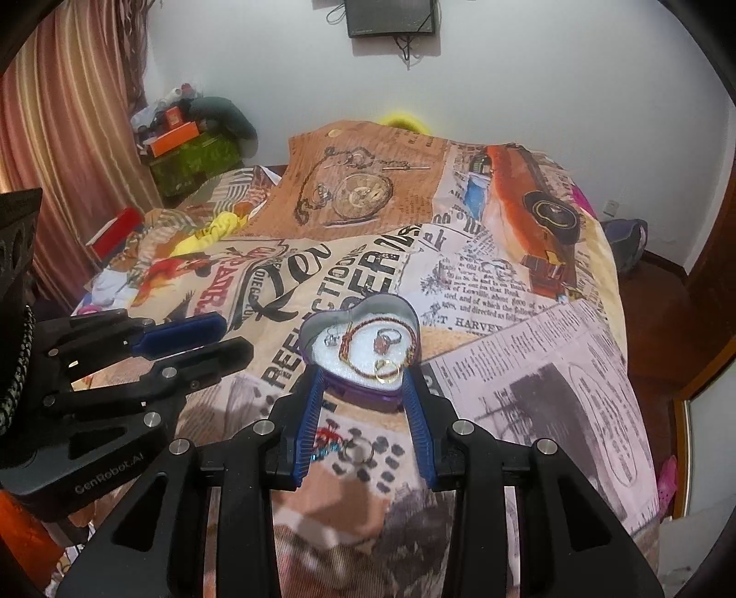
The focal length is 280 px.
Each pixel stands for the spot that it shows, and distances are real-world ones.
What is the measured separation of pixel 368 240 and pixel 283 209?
0.321 meters

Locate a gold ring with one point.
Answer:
(386, 370)

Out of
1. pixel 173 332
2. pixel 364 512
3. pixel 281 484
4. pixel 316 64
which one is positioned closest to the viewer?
pixel 281 484

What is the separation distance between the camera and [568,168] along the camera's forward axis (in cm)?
101.2

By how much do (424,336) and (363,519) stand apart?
0.166 m

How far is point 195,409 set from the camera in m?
0.198

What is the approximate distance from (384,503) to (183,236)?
916 millimetres

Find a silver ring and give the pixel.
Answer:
(358, 451)

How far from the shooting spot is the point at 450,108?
1.049m

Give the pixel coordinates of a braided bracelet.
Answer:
(356,361)

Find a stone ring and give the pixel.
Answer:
(389, 339)

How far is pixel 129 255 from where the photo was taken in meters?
0.714

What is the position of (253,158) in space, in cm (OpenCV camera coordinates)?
(-68.4, -94.6, 157.7)

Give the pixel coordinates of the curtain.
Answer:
(69, 137)

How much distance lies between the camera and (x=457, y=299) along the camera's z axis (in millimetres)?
276

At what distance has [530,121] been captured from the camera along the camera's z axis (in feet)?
3.072

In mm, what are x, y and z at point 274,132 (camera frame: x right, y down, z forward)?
(-497, -1011, 1400)

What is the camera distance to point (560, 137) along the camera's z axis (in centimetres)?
92.3

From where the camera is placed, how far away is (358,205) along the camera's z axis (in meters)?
0.550

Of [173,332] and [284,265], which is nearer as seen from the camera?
[173,332]

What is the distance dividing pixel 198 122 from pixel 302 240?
129.8 cm

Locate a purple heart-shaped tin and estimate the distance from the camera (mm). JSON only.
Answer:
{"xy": [363, 391], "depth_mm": 197}
